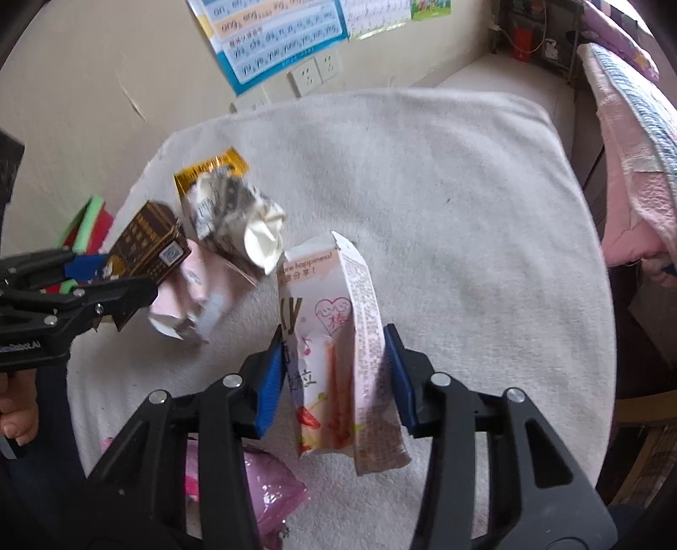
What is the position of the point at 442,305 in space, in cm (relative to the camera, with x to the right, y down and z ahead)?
(6.0, 2.3, 13.8)

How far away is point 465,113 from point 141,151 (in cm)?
56.0

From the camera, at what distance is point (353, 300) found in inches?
3.88

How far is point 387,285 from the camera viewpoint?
151 mm

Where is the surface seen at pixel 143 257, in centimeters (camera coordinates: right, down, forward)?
(-10.7, -0.5, 11.5)

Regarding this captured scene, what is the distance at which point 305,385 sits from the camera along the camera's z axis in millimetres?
89

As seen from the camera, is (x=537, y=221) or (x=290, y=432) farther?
(x=537, y=221)

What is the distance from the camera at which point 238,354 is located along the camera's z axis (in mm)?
151

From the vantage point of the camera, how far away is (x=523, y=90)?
0.904 m

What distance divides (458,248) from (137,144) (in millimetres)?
569

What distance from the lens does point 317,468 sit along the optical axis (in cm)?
11.2

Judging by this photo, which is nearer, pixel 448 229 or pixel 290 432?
pixel 290 432

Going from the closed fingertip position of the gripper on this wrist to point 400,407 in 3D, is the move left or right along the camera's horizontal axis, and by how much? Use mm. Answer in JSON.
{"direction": "right", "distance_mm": 20}

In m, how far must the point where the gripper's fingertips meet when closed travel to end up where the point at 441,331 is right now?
0.057

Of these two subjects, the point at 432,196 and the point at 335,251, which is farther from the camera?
the point at 432,196

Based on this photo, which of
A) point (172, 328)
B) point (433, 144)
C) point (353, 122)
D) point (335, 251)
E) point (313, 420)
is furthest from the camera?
point (353, 122)

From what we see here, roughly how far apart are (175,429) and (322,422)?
54mm

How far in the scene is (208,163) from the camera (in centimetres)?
19.9

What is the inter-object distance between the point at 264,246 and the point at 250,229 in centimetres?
1.4

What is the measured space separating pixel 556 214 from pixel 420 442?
0.183 m

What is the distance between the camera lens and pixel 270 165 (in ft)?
0.736

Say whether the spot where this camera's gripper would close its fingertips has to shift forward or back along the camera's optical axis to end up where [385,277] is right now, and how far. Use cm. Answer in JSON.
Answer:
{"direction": "forward", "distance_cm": 2.4}

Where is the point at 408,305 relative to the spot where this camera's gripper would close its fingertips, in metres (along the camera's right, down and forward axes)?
(0.040, -0.014, 0.014)

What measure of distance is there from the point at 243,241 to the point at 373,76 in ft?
2.883

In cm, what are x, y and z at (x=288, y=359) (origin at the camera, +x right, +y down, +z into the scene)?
(-1.9, 3.7, 9.7)

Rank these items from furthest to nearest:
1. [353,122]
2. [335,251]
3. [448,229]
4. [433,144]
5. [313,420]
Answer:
[353,122] → [433,144] → [448,229] → [335,251] → [313,420]

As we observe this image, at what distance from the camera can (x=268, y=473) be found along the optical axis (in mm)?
94
